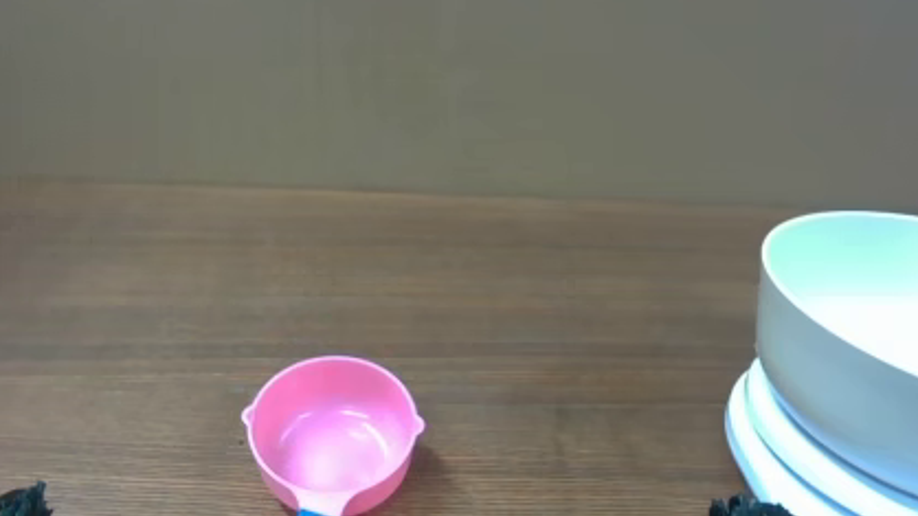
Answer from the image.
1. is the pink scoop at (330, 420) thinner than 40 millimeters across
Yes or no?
no
